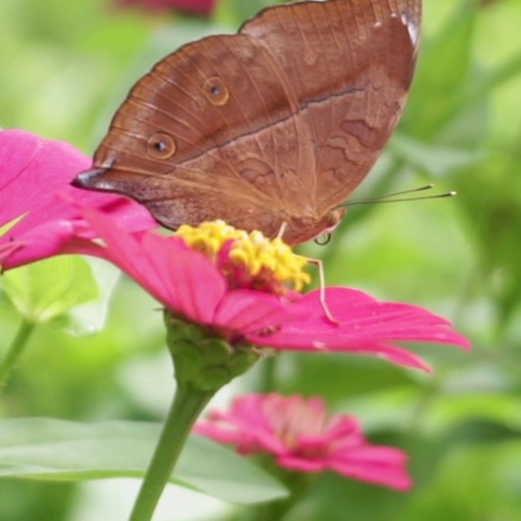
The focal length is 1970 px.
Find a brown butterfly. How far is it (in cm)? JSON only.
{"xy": [270, 114], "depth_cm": 23.2}
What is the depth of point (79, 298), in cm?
21.9
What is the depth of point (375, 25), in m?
0.227
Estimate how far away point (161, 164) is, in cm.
22.4
